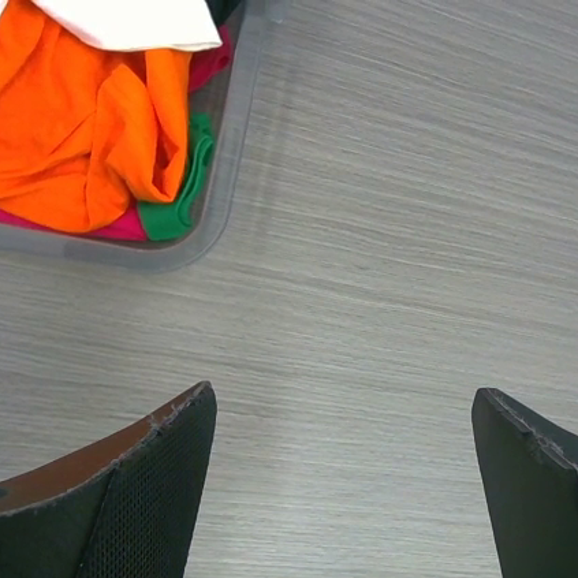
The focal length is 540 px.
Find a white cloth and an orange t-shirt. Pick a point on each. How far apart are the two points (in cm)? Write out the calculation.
White cloth: at (123, 26), depth ≈ 27.5 cm
Orange t-shirt: at (63, 130), depth ≈ 30.0 cm
Offset across the image ≈ 6.3 cm
Depth offset = 30.0 - 27.5 = 2.5 cm
Distance = sqrt(offset across the image^2 + depth offset^2) = sqrt(6.3^2 + 2.5^2) = 6.8 cm
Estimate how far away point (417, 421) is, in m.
0.388
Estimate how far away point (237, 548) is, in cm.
34.1
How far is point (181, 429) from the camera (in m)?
0.118
